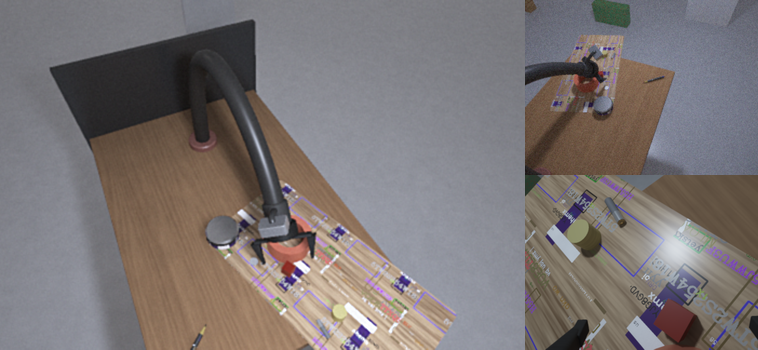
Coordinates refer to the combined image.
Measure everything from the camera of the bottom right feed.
The distance between the lens and the battery is twenty-three centimetres.
The distance between the lens and the block is fifteen centimetres.
On the wrist cam picture, the battery is away from where the fingers aim, vertically, by six centimetres up.
With respect to the fingers, the battery is located on the left.
